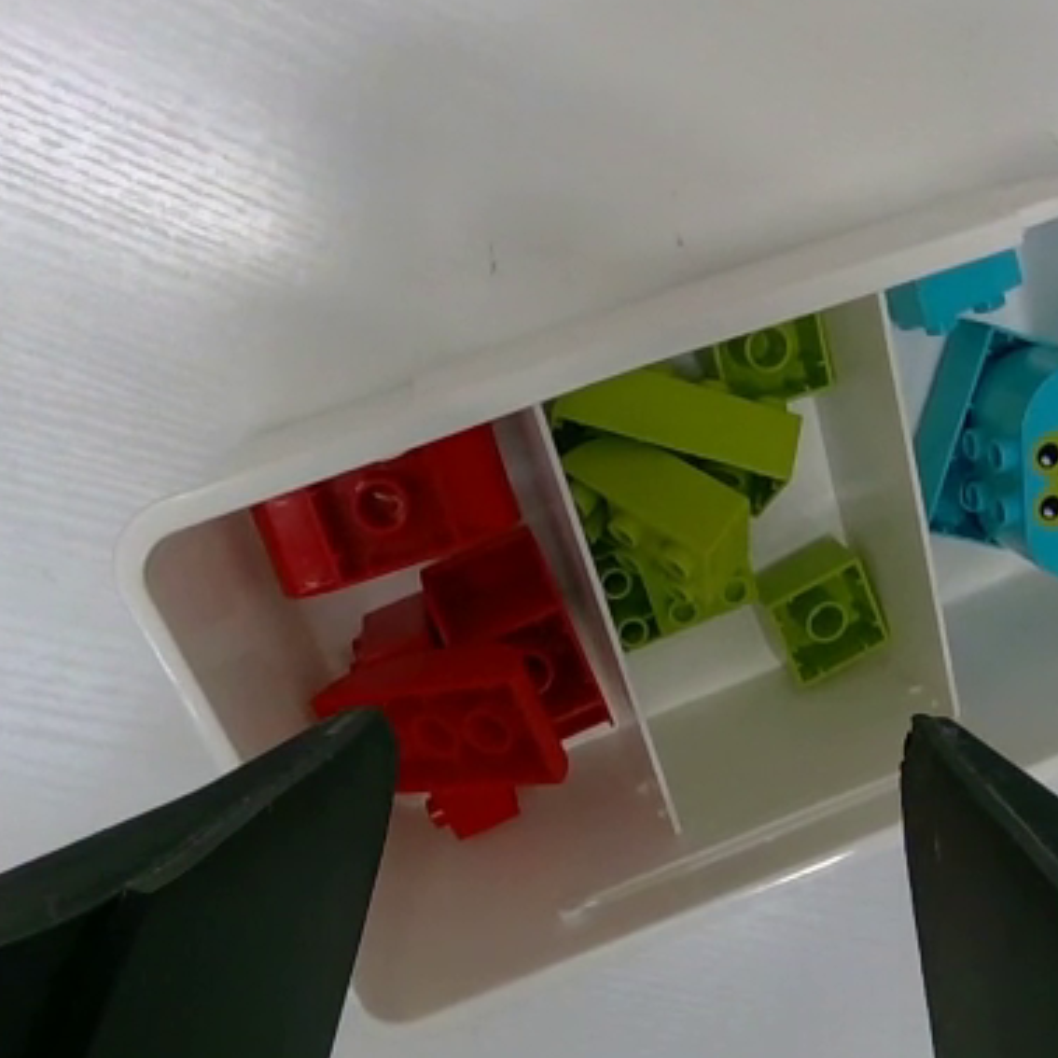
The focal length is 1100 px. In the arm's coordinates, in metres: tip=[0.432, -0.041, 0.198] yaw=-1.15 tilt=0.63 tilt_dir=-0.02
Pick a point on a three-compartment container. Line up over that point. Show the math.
Three-compartment container: at (734, 779)
Spot straight below the gripper: (491, 518)
Error right in the image ~ 0.065 m
Error up in the image ~ -0.080 m
Image right, in the arm's axes = (cos(yaw), sin(yaw)) = (cos(-1.15), sin(-1.15)) = (0.408, -0.913)
Image up, in the arm's axes = (-sin(yaw), cos(yaw)) = (0.913, 0.408)
Move = error right * image right + error up * image up = 0.065 * (0.408, -0.913) + (-0.080) * (0.913, 0.408) = (-0.047, -0.092) m
Goal = tip + move = (0.432, -0.041) + (-0.047, -0.092) = (0.385, -0.133) m
Distance to move = sqrt((-0.047)**2 + (-0.092)**2) = 0.103 m
Lined up already (within 0.02 m)? 0.103 >= 0.02, so no
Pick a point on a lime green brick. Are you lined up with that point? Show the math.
Lime green brick: at (821, 605)
Spot straight below the gripper: (491, 518)
Error right in the image ~ 0.098 m
Error up in the image ~ -0.037 m
Image right, in the arm's axes = (cos(yaw), sin(yaw)) = (cos(-1.15), sin(-1.15)) = (0.408, -0.913)
Image up, in the arm's axes = (-sin(yaw), cos(yaw)) = (0.913, 0.408)
Move = error right * image right + error up * image up = 0.098 * (0.408, -0.913) + (-0.037) * (0.913, 0.408) = (0.006, -0.105) m
Goal = tip + move = (0.432, -0.041) + (0.006, -0.105) = (0.438, -0.146) m
Distance to move = sqrt(0.006**2 + (-0.105)**2) = 0.105 m
Lined up (within 0.02 m)? 0.105 >= 0.02, so no
